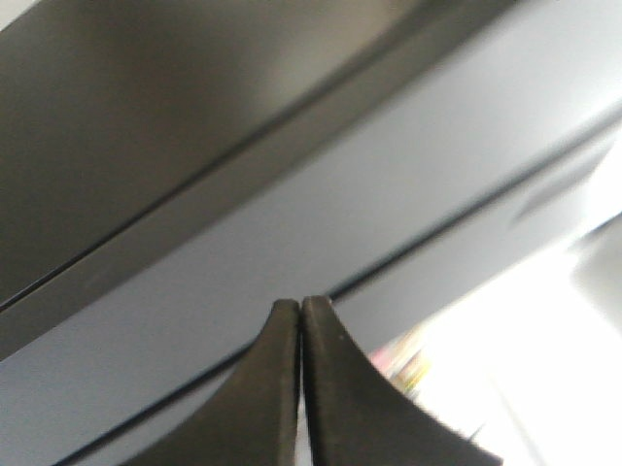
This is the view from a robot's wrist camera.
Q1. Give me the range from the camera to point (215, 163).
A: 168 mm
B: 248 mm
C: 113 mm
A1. B: 248 mm

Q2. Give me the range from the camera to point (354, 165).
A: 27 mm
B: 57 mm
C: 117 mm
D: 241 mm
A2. D: 241 mm

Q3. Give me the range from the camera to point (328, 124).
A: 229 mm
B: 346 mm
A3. A: 229 mm

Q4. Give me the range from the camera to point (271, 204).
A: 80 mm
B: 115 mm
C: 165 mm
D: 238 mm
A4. D: 238 mm

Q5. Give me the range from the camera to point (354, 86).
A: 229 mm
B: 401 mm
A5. A: 229 mm

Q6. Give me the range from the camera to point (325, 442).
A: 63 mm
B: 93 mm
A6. A: 63 mm

